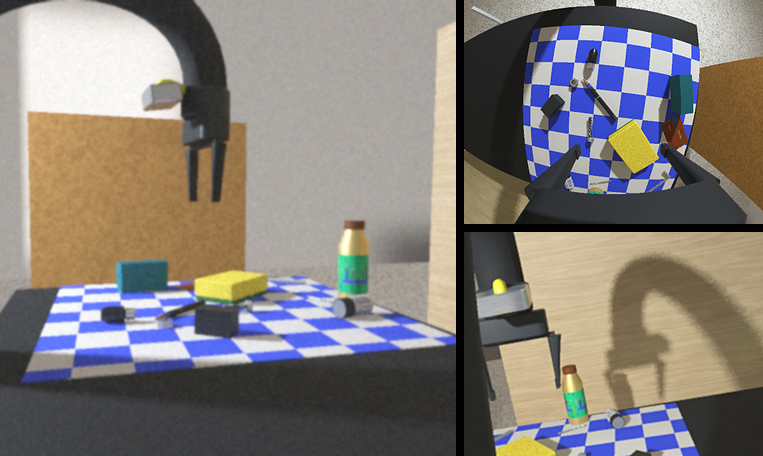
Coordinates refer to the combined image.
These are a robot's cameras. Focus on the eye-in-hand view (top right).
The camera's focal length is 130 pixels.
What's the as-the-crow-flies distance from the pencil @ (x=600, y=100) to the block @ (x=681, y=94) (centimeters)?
roughly 16.4 centimeters
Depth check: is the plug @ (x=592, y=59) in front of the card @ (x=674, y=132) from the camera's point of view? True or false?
True.
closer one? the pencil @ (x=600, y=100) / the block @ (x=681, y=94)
The block, by the look of it.
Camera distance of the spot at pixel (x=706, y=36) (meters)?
It's 0.867 meters away.
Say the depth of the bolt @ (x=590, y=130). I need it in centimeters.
Its depth is about 26.9 centimeters.
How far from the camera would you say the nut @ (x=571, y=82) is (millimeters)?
Around 257 millimeters.
